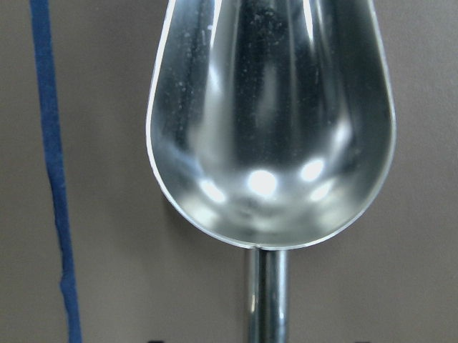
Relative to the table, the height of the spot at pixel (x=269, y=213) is 2.1 cm.
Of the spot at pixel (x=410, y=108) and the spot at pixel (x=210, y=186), the spot at pixel (x=210, y=186) is higher.
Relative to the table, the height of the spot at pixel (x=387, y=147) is 1.8 cm.
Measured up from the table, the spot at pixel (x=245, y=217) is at 2.5 cm.
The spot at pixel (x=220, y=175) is 1.7 cm above the table.
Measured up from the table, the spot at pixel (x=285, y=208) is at 1.9 cm.
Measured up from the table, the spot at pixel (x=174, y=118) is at 1.9 cm.
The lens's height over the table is 17.4 cm.
